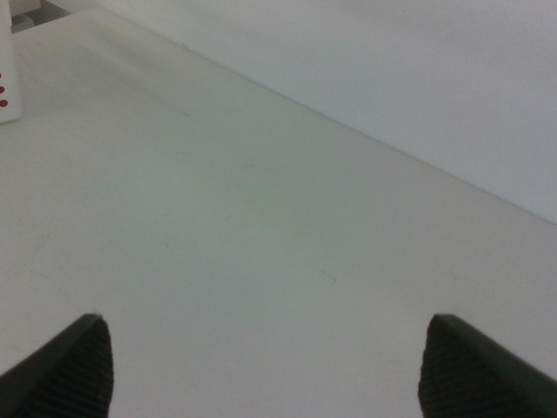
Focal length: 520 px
Of point <9, 236> and point <526, 398>, the more remote from the camera is point <9, 236>.
From the lens, point <76, 137> is about 22 in away.
Of point <63, 208> and point <189, 390>, the one farther from the camera is point <63, 208>.
